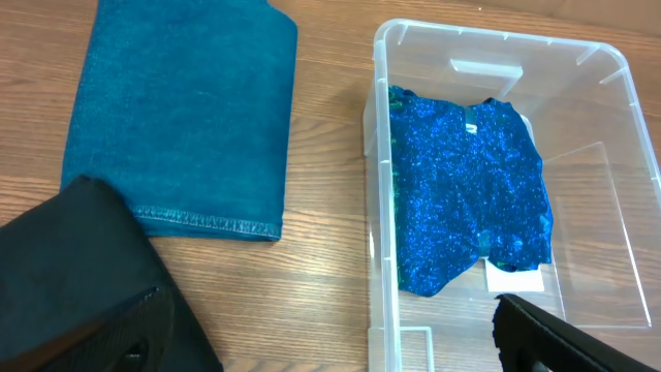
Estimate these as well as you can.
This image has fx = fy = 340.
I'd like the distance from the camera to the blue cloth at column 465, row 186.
I'd say 37.6 centimetres.
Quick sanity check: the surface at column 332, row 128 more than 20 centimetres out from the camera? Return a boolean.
true
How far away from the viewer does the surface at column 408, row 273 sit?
It's roughly 35.3 centimetres from the lens.
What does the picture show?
A wooden surface with a clear bin containing a blue fabric-like item, next to a teal-blue cloth and a black cloth, seen from between two dark gripper fingers.
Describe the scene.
A clear plastic bin holding a crumpled, shiny blue item stands on a wooden surface. To its left lie a flat dark teal-blue cloth and a black cloth. Two dark gripper fingers reach in from the bottom corners of the view.
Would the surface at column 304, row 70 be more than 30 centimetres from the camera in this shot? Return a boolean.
true
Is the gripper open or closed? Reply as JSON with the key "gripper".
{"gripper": "open"}
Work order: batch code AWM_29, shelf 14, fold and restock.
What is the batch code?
AWM_29
